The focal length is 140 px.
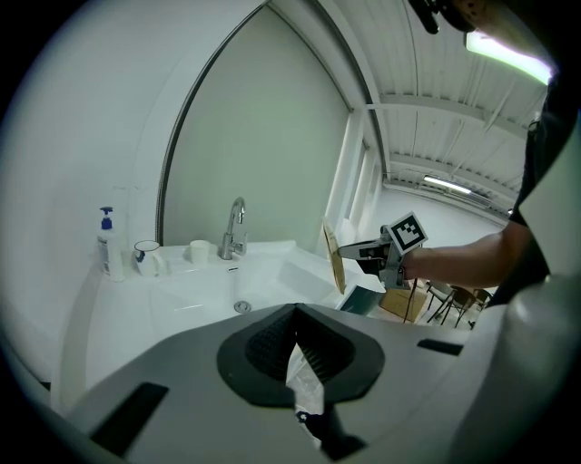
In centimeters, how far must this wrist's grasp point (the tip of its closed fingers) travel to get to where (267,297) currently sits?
53.1

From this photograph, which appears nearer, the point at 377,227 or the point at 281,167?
the point at 281,167

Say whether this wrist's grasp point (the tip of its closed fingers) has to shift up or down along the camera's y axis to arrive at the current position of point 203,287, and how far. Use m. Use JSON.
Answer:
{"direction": "down", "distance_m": 0.140}

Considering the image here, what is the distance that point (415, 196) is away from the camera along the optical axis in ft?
11.178

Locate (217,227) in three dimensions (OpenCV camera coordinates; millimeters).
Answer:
(-409, -35, 693)

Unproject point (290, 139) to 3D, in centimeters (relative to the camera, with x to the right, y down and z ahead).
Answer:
(-1.1, -69.0, 88.4)

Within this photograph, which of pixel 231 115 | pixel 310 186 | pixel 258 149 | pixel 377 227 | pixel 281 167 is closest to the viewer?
pixel 231 115

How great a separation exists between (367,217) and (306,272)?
9.833 feet

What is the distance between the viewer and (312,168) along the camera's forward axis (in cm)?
118.9

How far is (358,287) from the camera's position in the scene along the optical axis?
0.825m

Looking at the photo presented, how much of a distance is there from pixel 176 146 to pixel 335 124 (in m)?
1.547

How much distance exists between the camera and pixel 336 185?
1596 mm

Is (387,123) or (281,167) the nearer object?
(281,167)

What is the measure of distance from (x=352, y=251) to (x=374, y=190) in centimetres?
340.9

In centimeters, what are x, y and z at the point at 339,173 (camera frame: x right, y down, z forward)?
(57.5, -74.3, 156.9)

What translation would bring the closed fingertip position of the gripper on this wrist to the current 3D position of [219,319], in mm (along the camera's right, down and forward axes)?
(-255, 238, 277)

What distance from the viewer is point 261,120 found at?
67.3 cm

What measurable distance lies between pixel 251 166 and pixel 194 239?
1.689 ft

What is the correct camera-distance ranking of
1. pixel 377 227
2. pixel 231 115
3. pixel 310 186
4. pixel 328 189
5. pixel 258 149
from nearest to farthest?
pixel 231 115 < pixel 258 149 < pixel 310 186 < pixel 328 189 < pixel 377 227

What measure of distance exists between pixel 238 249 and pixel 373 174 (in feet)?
11.826

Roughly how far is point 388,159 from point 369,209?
1.279 m

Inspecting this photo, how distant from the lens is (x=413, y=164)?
233.9 cm

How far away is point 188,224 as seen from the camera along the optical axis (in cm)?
56.6

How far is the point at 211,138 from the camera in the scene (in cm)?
52.0

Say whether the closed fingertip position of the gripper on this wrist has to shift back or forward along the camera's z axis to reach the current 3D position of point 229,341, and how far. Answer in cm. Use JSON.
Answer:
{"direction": "back", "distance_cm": 5.8}

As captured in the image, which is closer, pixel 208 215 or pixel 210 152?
pixel 210 152

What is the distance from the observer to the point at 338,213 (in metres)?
1.604
